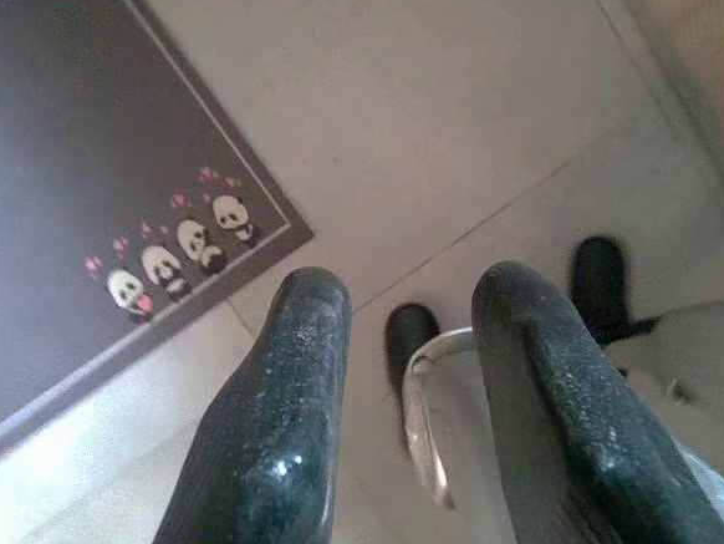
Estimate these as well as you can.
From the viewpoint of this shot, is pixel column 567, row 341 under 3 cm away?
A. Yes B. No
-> B.
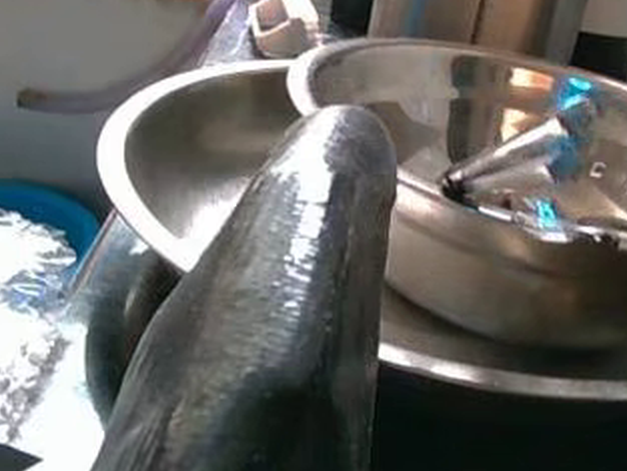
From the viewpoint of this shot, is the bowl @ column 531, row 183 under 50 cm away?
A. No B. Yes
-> B.
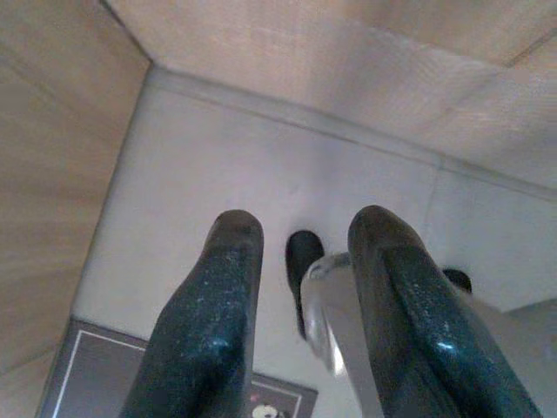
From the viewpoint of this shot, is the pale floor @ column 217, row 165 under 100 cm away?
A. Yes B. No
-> A.
